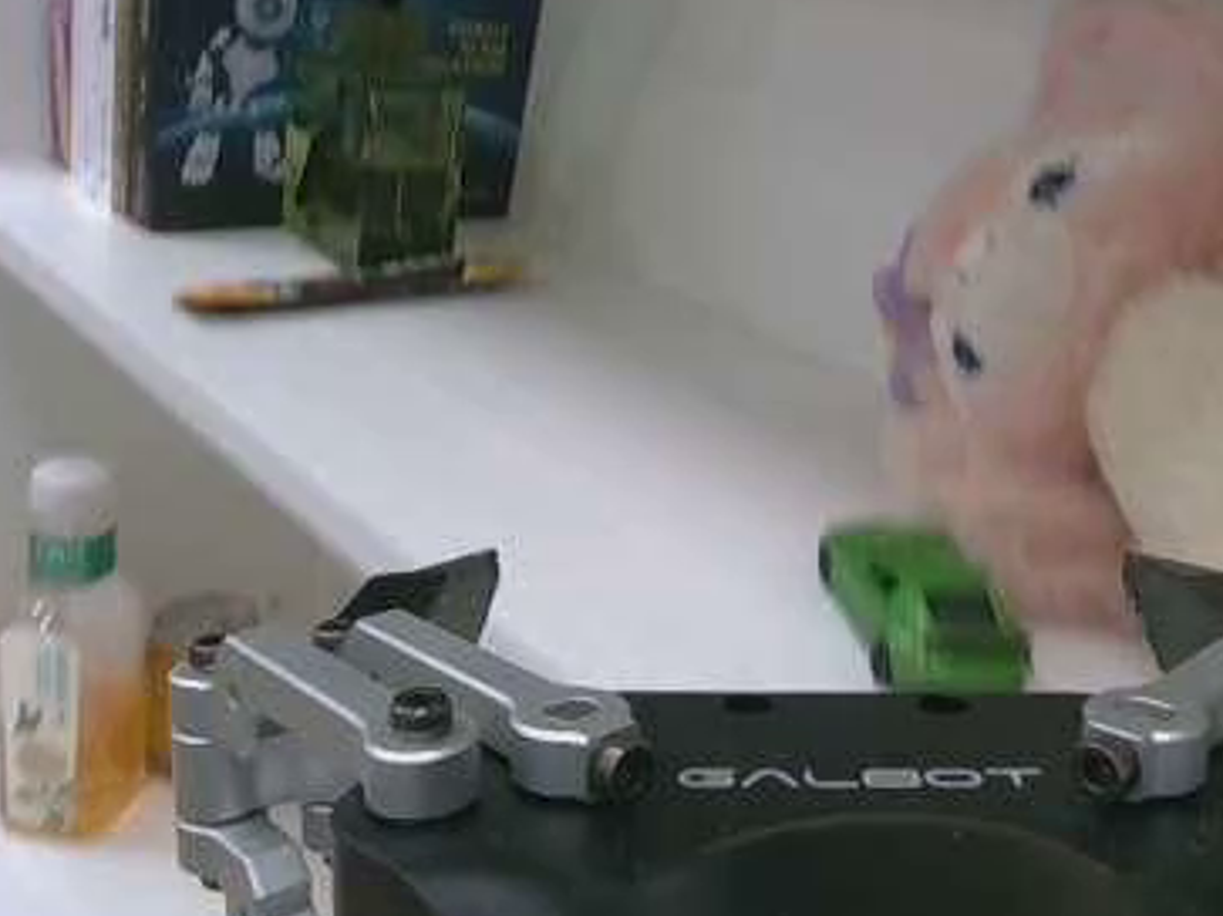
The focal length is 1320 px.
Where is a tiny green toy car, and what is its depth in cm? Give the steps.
Position in the image: (924, 607)
Edge pixels: (865, 644), (983, 573)
Size in the image = √((983 − 865)² + (644 − 573)²) = 138 px
Actual size ≈ 3.6 cm
Distance from the camera = focal length × actual size ÷ size in the image = 1320 × 3.6 ÷ 138 = 34.4 cm
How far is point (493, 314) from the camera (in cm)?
55.9
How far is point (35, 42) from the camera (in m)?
0.684
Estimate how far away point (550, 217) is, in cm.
69.1
